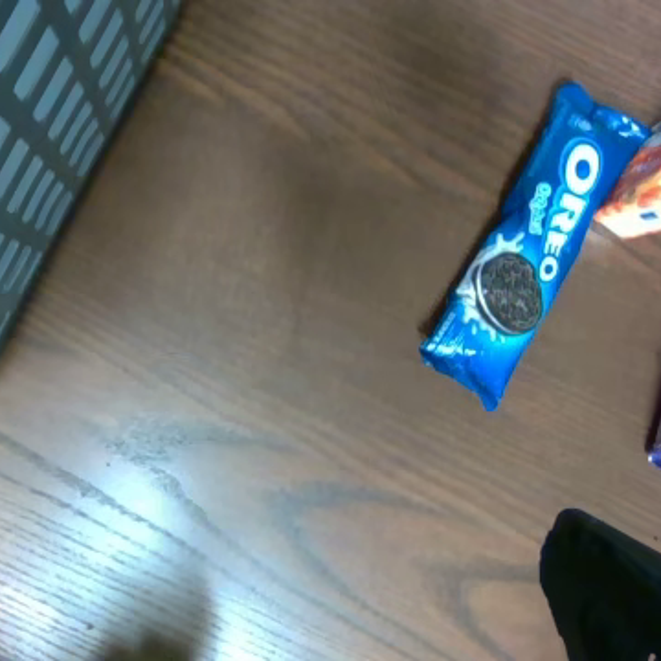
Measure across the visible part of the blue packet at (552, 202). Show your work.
True span ~ 19.1 cm
Edge pixels: (454, 378), (606, 107)
Span in pixels = sqrt((606 - 454)**2 + (378 - 107)**2) = 311 px
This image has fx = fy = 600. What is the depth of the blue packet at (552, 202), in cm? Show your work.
Depth = focal length * true span / span in pixels = 600 * 19.1 / 311 = 36.8 cm
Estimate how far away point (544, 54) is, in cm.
37.9
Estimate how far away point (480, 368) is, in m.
0.34
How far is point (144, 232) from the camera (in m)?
0.37
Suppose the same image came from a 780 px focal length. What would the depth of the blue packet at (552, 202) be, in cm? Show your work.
Depth = focal length * true span / span in pixels = 780 * 19.1 / 311 = 47.9 cm
